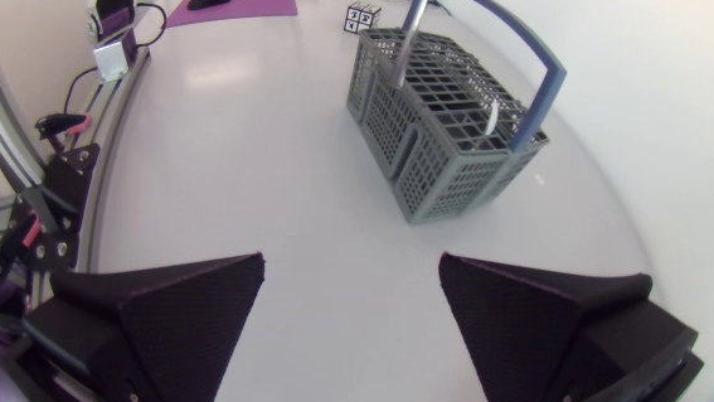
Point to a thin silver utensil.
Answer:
(412, 32)

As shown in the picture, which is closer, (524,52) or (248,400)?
(248,400)

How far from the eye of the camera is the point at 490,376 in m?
0.064

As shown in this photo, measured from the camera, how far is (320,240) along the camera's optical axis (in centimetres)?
27.9

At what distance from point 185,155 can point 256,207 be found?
0.398ft

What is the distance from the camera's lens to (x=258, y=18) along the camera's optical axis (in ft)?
1.777

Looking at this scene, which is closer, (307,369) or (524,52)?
(307,369)

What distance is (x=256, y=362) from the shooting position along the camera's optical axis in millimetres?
203

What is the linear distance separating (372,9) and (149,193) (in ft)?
1.799

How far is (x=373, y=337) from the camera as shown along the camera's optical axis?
0.771ft

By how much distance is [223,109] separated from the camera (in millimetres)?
356

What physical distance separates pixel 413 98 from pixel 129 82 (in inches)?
16.44

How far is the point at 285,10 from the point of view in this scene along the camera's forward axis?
22.88 inches

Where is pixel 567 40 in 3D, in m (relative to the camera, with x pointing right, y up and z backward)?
(0.524, 0.387, -0.482)

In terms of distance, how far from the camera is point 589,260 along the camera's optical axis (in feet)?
1.085

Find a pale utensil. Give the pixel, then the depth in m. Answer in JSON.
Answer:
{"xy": [495, 111], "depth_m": 0.214}

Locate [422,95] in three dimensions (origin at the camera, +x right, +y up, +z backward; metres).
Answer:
(0.061, 0.097, -0.247)

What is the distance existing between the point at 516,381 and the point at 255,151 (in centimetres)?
33.2

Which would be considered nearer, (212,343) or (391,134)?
(212,343)
